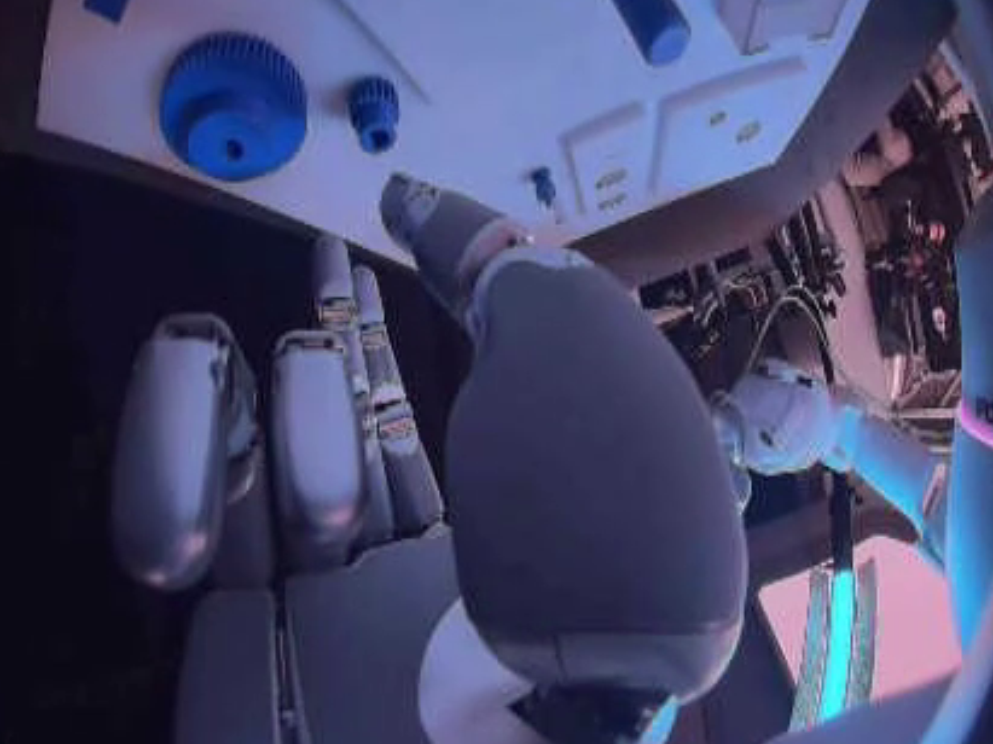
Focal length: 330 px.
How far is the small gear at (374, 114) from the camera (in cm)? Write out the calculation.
Physical span ≈ 2.6 cm
Edge pixels: (374, 78), (374, 153)
Apparent span = 153 − 78 = 75 px
Distance from the camera = focal length × physical span / apparent span = 330 × 2.6 / 75 = 11.4 cm
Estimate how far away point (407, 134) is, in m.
0.150
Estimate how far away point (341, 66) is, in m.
0.106
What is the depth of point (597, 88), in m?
0.138
